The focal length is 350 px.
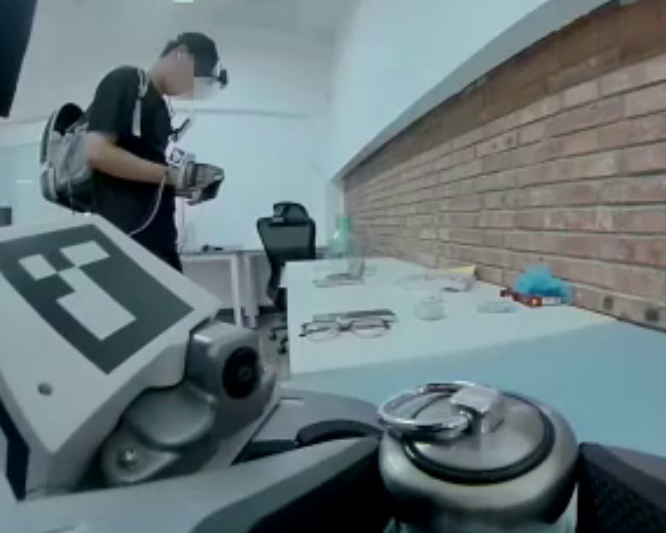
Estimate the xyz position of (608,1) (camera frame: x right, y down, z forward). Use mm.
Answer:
(480, -557, 460)

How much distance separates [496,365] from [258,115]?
12.534 ft

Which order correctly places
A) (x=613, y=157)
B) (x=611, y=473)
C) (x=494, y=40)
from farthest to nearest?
(x=494, y=40) > (x=613, y=157) > (x=611, y=473)

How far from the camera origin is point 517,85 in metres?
0.83

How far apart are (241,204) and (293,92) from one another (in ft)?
4.18

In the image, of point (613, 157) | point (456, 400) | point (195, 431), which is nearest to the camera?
point (456, 400)

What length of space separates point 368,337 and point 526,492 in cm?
53.0

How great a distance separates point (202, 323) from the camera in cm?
13.7

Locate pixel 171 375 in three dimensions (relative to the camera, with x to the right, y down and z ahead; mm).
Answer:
(-54, 33, 118)

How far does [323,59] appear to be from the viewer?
12.336 ft

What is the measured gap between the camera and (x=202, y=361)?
0.404 feet

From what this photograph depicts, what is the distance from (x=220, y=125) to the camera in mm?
3700

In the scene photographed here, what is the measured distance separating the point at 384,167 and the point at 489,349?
1878mm

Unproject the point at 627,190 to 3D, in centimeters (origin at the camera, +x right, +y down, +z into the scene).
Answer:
(52.7, -15.7, 49.1)

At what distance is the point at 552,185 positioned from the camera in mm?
709

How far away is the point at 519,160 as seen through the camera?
0.84 meters

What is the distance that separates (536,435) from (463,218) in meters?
1.20

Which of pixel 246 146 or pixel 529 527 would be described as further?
pixel 246 146

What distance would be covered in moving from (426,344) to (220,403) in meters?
0.45

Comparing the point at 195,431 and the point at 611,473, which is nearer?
the point at 611,473

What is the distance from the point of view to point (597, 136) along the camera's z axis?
562mm

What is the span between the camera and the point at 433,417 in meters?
0.08

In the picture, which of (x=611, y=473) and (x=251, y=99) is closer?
(x=611, y=473)
